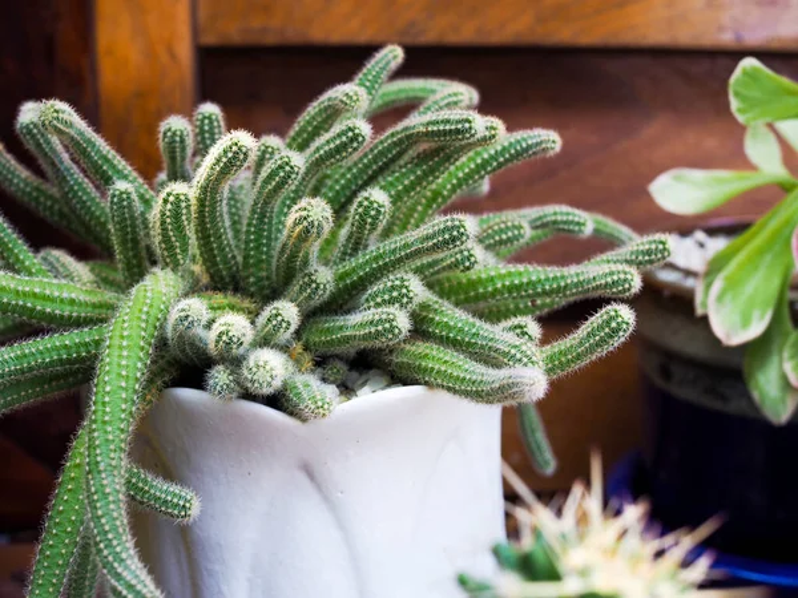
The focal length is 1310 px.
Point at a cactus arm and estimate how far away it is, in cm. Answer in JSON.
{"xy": [533, 283], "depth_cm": 38.4}
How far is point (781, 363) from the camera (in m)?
0.44
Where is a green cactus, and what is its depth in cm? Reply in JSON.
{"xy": [466, 374], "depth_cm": 35.6}
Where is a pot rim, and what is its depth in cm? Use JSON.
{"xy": [337, 413], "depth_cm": 35.3}
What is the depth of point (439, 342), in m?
0.38
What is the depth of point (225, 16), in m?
0.50
